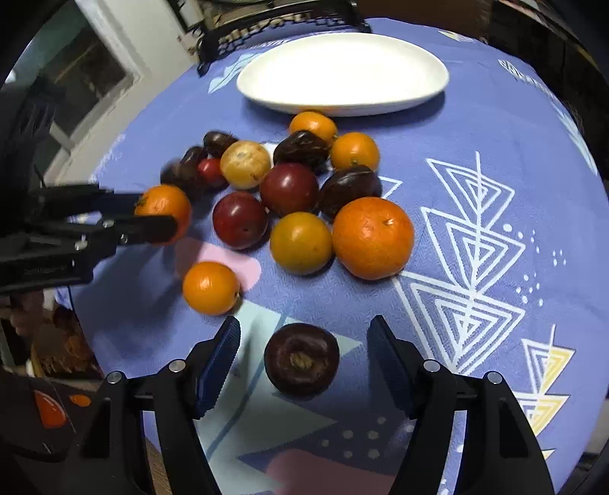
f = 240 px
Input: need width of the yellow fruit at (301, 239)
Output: 35 mm
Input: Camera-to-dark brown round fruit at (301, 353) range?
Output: 112 mm
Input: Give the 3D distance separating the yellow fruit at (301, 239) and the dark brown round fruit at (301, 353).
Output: 59 mm
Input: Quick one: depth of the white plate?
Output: 225 mm
